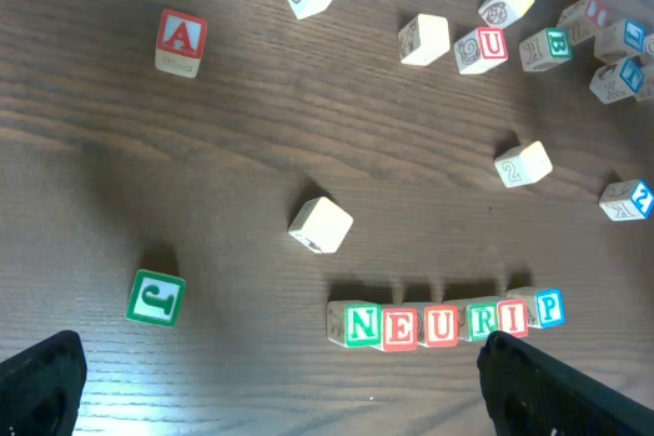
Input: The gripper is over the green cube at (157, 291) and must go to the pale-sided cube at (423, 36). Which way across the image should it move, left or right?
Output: right
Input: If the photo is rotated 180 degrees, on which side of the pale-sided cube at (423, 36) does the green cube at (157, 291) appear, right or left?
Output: right
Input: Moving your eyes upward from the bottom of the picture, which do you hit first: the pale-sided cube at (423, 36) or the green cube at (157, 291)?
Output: the green cube
